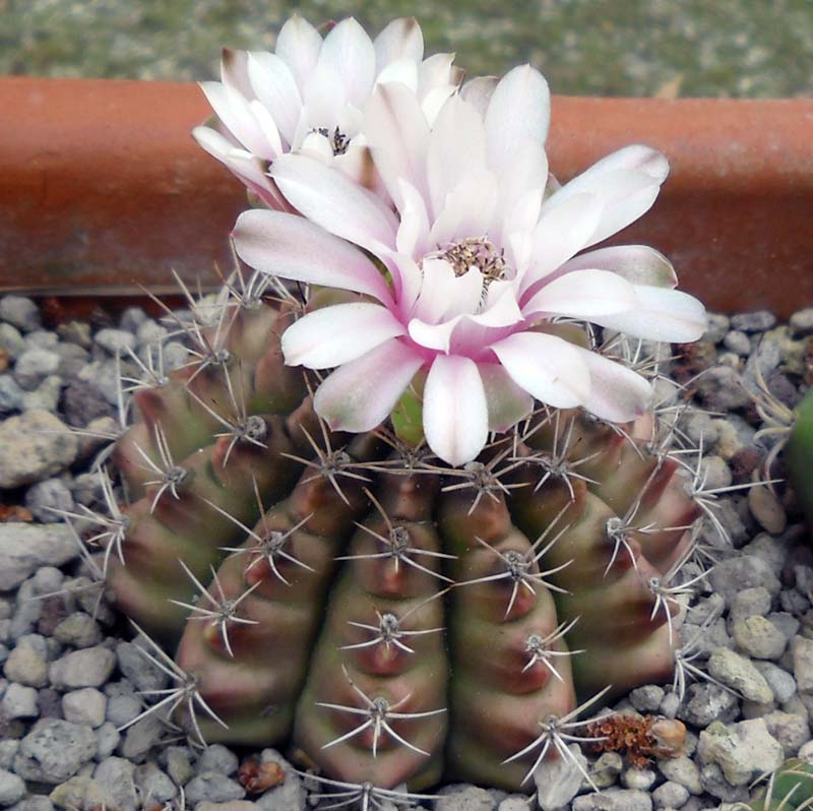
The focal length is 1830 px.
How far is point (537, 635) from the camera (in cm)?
22.8
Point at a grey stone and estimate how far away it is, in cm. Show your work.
Position in the image: (740, 750)
Opposite edges: (698, 745), (784, 755)
Span in pixels = sqrt((784 - 698)^2 + (755 - 745)^2) = 87 px
Physical span ≈ 1.2 cm
Depth = focal length * physical span / span in pixels = 1830 * 1.2 / 87 = 25.2 cm
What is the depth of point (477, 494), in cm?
22.4
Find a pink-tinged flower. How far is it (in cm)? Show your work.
Position in the image: (470, 269)
Opposite edges: (238, 245), (701, 306)
Span in pixels = sqrt((701 - 238)^2 + (306 - 245)^2) = 467 px
Physical span ≈ 5.1 cm
Depth = focal length * physical span / span in pixels = 1830 * 5.1 / 467 = 20.0 cm
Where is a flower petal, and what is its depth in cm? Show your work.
Position in the image: (305, 253)
Opposite edges: (236, 227), (388, 290)
Span in pixels = sqrt((388 - 236)^2 + (290 - 227)^2) = 165 px
Physical span ≈ 1.8 cm
Depth = focal length * physical span / span in pixels = 1830 * 1.8 / 165 = 20.0 cm
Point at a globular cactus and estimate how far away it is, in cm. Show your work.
Position in the image: (417, 439)
Opposite edges: (398, 799), (417, 30)
Span in pixels = sqrt((417 - 398)^2 + (799 - 30)^2) = 769 px
Physical span ≈ 9.5 cm
Depth = focal length * physical span / span in pixels = 1830 * 9.5 / 769 = 22.6 cm
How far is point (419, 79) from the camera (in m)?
0.219
